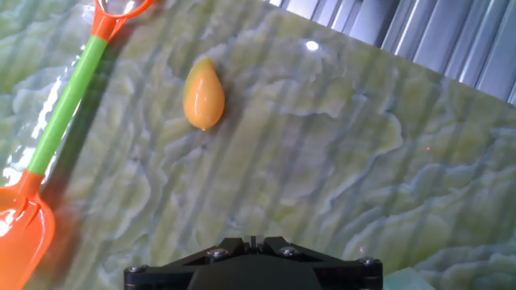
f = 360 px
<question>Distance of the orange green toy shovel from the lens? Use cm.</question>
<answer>41.0 centimeters</answer>
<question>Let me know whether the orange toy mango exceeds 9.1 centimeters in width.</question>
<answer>Nope</answer>
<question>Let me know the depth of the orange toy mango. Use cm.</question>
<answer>39.9 centimeters</answer>
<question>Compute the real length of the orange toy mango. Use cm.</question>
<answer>8.2 centimeters</answer>
